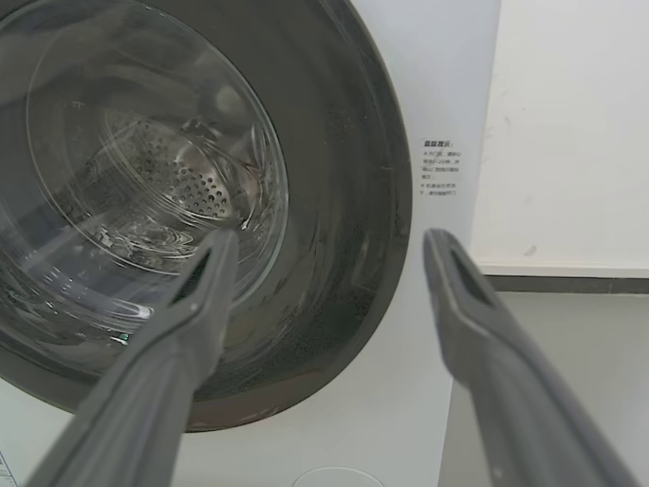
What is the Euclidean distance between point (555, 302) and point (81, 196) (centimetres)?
96.9 cm.
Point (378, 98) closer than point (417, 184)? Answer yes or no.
Yes.
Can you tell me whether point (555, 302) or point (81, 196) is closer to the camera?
Point (81, 196).
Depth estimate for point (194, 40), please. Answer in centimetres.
35.3 cm.
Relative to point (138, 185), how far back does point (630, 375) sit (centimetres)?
37.5 cm.
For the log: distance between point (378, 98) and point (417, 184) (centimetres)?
9.3 cm.
